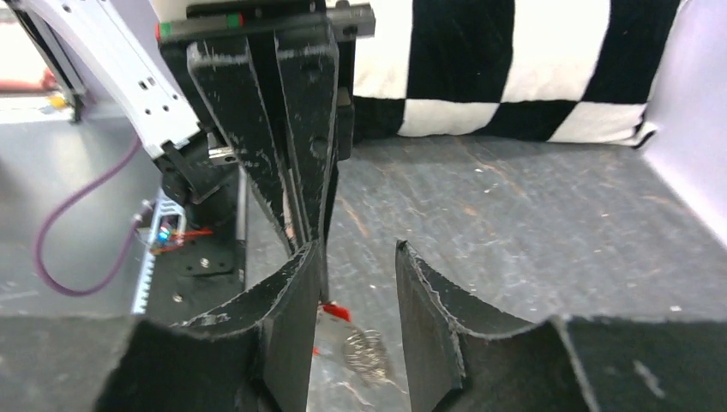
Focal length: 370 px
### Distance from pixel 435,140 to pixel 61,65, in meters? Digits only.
0.647

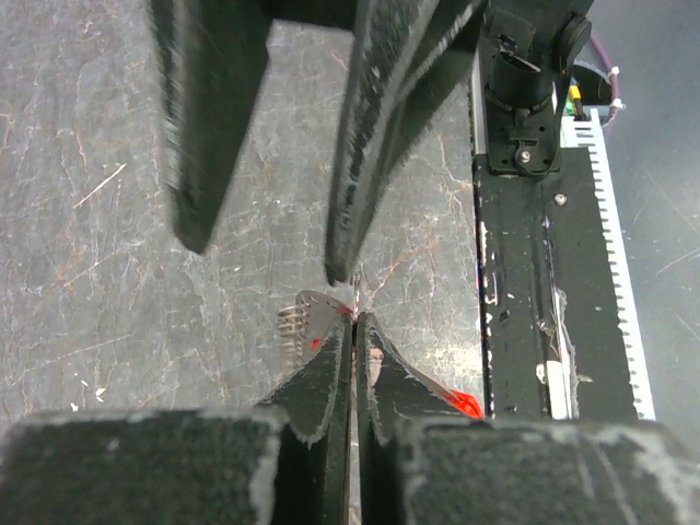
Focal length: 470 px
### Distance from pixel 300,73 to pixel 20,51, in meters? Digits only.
0.366

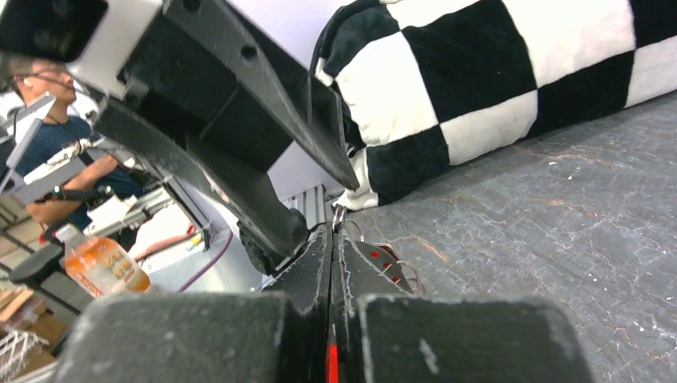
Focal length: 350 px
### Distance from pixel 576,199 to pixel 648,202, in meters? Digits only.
0.071

